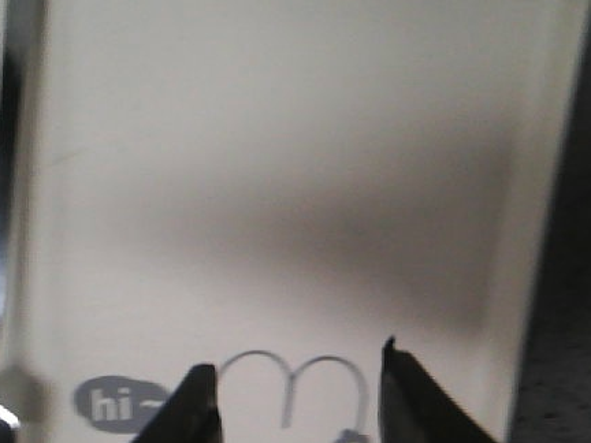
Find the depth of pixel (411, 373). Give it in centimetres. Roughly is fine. 11 centimetres
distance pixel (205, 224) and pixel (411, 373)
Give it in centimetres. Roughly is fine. 11 centimetres
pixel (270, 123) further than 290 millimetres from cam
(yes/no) no
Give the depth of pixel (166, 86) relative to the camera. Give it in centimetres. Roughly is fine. 19 centimetres
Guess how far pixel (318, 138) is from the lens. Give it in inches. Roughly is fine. 8 inches
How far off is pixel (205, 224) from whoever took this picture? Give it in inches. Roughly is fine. 8 inches
